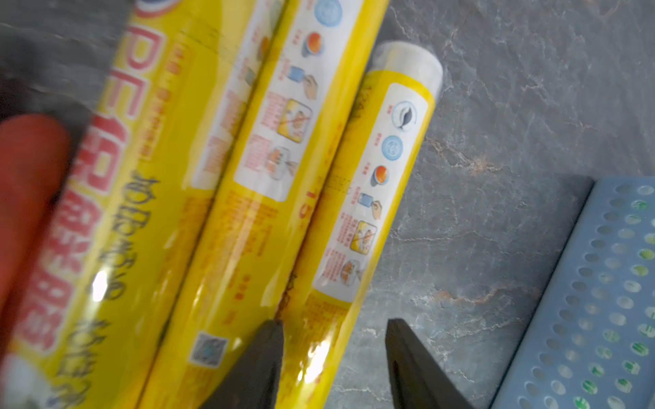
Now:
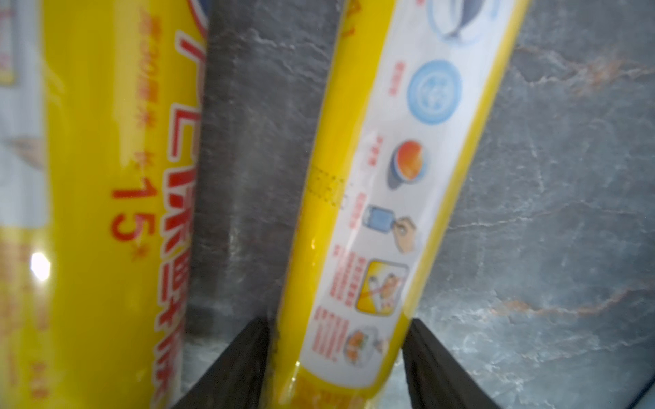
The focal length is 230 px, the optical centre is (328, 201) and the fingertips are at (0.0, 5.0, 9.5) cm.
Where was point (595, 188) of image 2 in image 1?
[479, 224]
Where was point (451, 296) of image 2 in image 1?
[411, 285]
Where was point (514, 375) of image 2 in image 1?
[443, 348]
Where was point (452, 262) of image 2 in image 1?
[413, 262]
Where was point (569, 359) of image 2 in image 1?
[471, 336]
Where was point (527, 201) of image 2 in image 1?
[450, 228]
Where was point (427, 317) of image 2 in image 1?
[397, 299]
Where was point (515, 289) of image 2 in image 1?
[444, 283]
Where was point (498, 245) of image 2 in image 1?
[436, 253]
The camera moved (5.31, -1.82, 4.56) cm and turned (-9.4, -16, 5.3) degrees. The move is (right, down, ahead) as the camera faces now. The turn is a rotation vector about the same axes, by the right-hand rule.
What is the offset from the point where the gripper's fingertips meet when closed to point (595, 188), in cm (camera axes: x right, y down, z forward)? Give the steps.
Match in image 1: (479, 224)
Lens distortion: small, but non-square pixels can throw off triangulation
Depth by eye ≈ 10.2 cm
Right of the camera = (x − centre x) × depth ÷ focal length = (595 − 328) × 10.2 ÷ 230 = 11.8 cm
Down from the camera = (y − centre y) × depth ÷ focal length = (188 − 201) × 10.2 ÷ 230 = -0.6 cm
Offset = (right, down, depth) − fingertips = (11.8, -0.6, 10.2) − (0.0, 5.0, 9.5) = (11.8, -5.6, 0.7) cm
Would the fingertips close on that exact spot? no
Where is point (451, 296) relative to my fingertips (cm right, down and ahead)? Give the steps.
Match in image 1: (411, 285)
Lens distortion: small
Corrected for the turn = (411, 285) rotated by (9.4, 16, -5.3) degrees = (495, 242)
Disparity in y = 242 − 296 = -54 px
Pixels from centre = 242 − 201 = 41 px
Depth = (focal length × move down − pixels from centre × move ahead) ÷ disparity = (230 × (-1.82) − 41 × 4.56) ÷ (-54) = (-418.6 − 186.96) ÷ (-54) = -605.56 ÷ (-54) = 11.2 cm
Right of the camera ≈ 6.0 cm
Down from the camera ≈ 4.4 cm
Offset = (right, down, depth) − fingertips = (6.0, 4.4, 11.2) − (0.0, 5.0, 9.5) = (6.0, -0.6, 1.7) cm
Would the fingertips close on that exact spot? no
